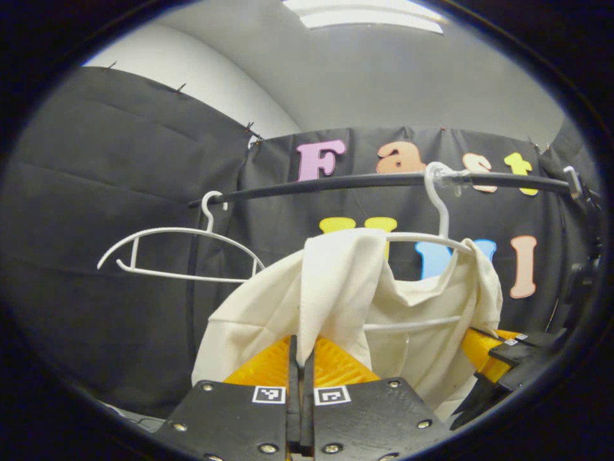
| point column 313, row 124 rearward offset from point column 309, row 175 | 1.329 m. |
| point column 419, row 244 distance from viewpoint | 0.675 m. |
| depth at point column 284, row 118 | 2.076 m. |
| point column 146, row 223 depth estimate | 0.652 m. |
| range to point column 128, row 258 | 0.560 m. |
| point column 343, row 257 camera depth | 0.148 m. |
